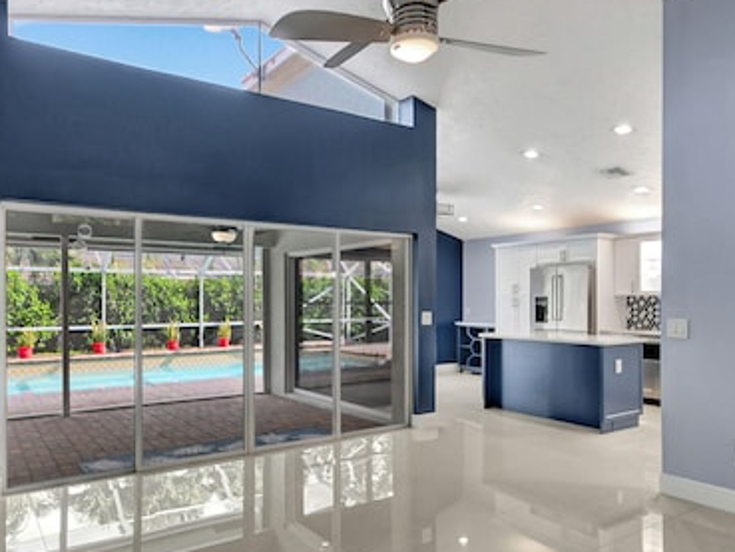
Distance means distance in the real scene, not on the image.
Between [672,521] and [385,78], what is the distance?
465 cm

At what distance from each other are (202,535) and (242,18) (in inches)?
164

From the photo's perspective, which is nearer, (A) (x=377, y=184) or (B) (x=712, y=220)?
(B) (x=712, y=220)

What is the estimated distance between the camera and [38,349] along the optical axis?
4.96 meters

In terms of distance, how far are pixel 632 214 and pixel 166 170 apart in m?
6.89

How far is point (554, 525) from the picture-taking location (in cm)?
359

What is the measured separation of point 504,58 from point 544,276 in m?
4.82

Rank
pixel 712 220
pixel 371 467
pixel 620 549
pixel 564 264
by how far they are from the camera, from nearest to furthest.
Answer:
pixel 620 549 < pixel 712 220 < pixel 371 467 < pixel 564 264

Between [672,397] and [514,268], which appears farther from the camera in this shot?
[514,268]

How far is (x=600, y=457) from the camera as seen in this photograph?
513 cm

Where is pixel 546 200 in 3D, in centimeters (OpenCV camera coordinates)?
(262, -111, 886)

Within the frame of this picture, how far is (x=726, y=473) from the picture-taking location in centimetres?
393

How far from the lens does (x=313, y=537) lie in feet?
11.2

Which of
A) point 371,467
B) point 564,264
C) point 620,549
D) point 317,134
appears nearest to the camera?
point 620,549

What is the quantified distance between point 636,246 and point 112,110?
24.6 feet

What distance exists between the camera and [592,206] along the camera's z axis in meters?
8.80

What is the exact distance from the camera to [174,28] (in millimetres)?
5026

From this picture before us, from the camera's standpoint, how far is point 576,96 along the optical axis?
19.1ft

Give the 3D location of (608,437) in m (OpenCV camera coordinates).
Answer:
(2.31, 1.55, 5.85)

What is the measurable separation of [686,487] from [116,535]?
11.9 ft

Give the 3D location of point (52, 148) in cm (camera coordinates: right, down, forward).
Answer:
(-226, -92, 428)

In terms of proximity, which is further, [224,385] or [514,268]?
[514,268]

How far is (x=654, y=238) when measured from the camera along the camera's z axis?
28.8 ft
